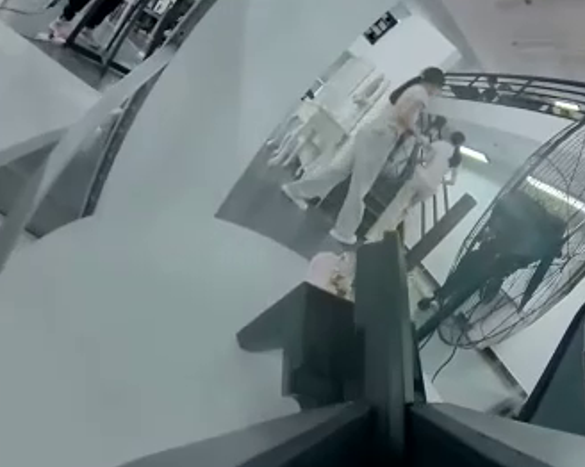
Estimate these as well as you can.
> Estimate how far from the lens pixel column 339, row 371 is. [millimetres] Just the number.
139
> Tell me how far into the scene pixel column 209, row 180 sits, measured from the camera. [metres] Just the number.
0.526
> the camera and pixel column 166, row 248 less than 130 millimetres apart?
Nope
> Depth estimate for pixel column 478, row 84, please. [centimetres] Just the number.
354.6
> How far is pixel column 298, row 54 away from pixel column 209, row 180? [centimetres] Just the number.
27.1
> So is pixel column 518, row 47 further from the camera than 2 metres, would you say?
Yep
